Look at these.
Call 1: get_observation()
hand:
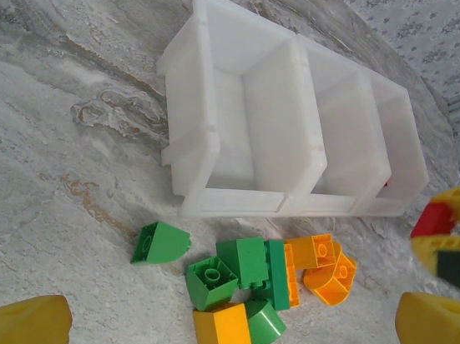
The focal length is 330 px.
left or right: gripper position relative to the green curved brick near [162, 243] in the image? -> right
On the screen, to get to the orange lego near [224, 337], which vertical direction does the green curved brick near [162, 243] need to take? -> down
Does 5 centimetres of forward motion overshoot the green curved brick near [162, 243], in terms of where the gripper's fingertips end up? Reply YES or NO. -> NO
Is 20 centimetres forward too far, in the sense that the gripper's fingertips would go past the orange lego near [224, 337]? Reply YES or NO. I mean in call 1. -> YES
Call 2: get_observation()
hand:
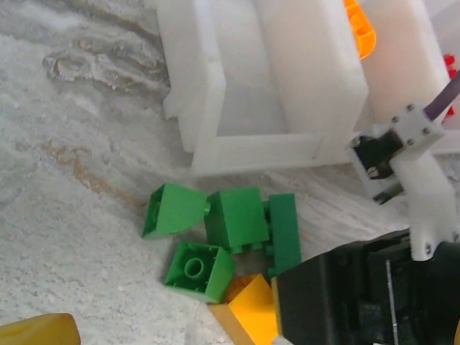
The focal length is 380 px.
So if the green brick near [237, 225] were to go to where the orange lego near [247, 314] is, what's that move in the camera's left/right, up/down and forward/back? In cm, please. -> right 0.7 / down 5.6 / back 0.9
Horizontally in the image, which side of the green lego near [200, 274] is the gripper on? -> right
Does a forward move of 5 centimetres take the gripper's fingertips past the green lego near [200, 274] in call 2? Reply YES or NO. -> NO
